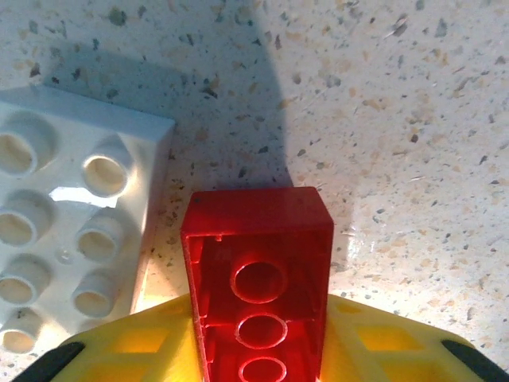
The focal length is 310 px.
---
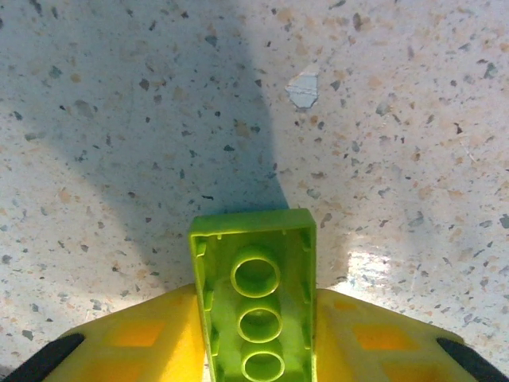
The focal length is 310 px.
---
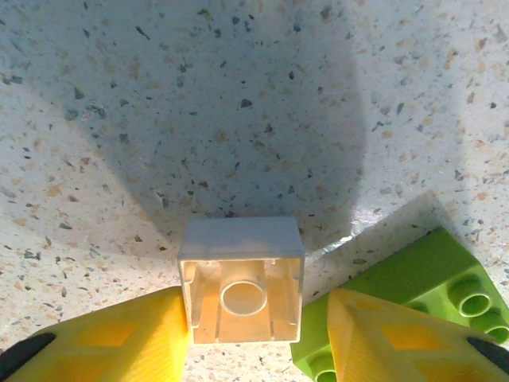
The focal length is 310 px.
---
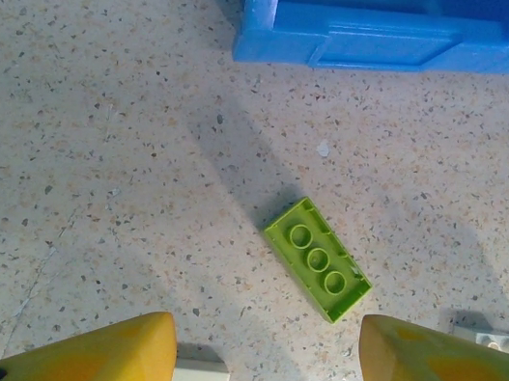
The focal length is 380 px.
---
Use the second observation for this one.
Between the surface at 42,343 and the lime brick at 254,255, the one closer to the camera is the lime brick at 254,255.
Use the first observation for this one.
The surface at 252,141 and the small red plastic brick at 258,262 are 0.03 metres apart.
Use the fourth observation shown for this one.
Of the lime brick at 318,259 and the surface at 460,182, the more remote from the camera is the surface at 460,182.
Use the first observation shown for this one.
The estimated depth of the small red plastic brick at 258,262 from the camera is 0.07 metres.
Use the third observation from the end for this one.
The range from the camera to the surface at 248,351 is 0.09 metres.
